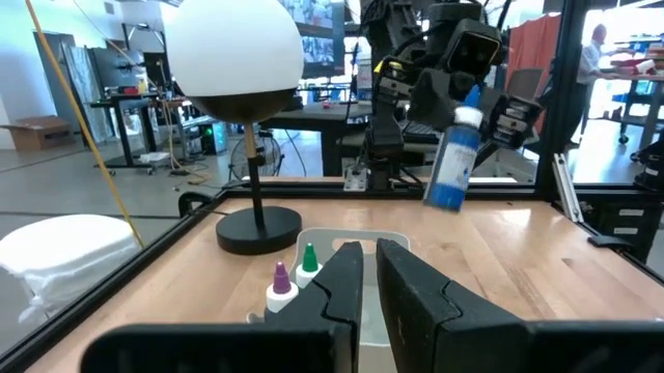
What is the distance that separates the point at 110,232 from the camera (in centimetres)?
119.1

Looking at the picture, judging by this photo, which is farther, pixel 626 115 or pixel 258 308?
pixel 626 115

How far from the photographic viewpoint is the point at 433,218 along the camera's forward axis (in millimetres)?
663

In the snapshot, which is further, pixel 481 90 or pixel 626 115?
pixel 626 115

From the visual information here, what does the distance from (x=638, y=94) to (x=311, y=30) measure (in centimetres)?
392.4

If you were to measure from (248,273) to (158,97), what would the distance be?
4.144 metres

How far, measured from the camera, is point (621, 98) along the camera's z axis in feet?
11.965

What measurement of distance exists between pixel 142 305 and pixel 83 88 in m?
5.213

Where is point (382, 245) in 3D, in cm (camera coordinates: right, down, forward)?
(1.4, 1.7, 10.2)

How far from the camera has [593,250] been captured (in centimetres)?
52.6

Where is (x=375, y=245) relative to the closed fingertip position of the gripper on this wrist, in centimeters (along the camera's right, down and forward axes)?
(4.3, 5.4, 33.5)

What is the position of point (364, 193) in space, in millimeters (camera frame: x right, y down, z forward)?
(69, 7, 773)

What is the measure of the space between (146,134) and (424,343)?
4.855m

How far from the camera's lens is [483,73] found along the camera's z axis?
1.242 feet

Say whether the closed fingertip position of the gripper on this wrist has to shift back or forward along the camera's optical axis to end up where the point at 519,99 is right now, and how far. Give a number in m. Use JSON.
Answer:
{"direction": "forward", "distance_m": 0.257}

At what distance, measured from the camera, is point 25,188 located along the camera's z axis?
358.0 centimetres

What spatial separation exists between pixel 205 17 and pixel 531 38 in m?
3.788

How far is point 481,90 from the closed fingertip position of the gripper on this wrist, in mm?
313

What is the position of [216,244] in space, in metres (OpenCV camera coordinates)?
(-0.207, 0.094, 0.585)

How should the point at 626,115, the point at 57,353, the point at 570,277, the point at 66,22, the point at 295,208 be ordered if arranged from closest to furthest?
the point at 57,353
the point at 570,277
the point at 295,208
the point at 626,115
the point at 66,22

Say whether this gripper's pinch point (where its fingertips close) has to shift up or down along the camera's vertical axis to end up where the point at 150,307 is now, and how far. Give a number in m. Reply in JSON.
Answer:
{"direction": "down", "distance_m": 0.130}

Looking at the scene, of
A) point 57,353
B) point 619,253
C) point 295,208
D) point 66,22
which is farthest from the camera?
point 66,22

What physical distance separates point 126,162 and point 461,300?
15.852 ft

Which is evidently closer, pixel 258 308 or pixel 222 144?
pixel 258 308

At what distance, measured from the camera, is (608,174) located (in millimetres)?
2855

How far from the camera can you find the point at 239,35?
1.454 ft

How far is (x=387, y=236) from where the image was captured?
1.403ft
